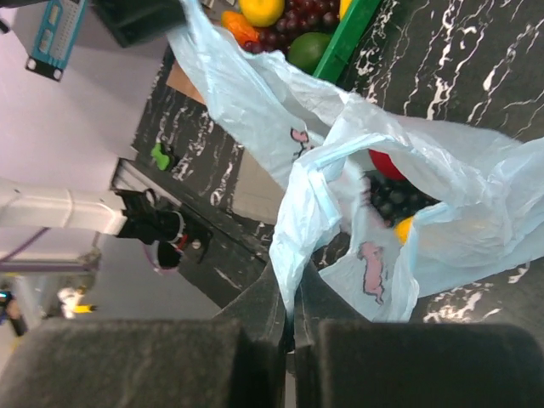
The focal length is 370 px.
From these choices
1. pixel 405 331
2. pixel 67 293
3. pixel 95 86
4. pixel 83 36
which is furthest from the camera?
pixel 67 293

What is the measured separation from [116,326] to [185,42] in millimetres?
361

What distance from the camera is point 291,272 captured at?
10.5 centimetres

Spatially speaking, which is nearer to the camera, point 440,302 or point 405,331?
point 405,331

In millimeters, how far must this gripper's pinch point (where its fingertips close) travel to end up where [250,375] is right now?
103

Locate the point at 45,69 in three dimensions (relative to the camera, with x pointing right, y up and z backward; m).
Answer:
(-0.315, 0.188, -0.533)

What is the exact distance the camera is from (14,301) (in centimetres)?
127.6

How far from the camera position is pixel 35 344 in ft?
0.112

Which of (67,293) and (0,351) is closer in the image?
(67,293)

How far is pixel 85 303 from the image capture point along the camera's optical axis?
0.993m

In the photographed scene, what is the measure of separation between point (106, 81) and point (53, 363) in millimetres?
967

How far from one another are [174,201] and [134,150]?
9.17 inches

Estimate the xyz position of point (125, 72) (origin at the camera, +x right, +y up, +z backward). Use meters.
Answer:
(-0.346, 0.311, -0.896)

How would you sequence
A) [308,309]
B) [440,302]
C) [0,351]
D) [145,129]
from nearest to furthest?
[308,309], [440,302], [145,129], [0,351]

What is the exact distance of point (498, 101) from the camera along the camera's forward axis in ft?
1.405

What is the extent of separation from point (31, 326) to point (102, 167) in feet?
1.866

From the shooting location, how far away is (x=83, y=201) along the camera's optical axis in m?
0.605

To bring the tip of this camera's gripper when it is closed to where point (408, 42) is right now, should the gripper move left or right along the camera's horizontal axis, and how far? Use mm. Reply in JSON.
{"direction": "right", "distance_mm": 188}

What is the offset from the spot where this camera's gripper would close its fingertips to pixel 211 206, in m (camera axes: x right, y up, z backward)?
(-0.127, 0.016, -0.589)

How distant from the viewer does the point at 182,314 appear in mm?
744

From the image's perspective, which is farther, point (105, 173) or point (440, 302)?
point (105, 173)

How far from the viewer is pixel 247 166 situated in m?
0.621

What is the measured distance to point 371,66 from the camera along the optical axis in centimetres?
54.8

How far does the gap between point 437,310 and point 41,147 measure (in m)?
0.863

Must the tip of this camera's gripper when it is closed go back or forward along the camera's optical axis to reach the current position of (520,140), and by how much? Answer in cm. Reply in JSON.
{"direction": "forward", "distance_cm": 25.8}

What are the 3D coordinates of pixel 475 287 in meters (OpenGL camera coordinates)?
(0.240, -0.099, -0.416)

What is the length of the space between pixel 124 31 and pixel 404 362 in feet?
1.267
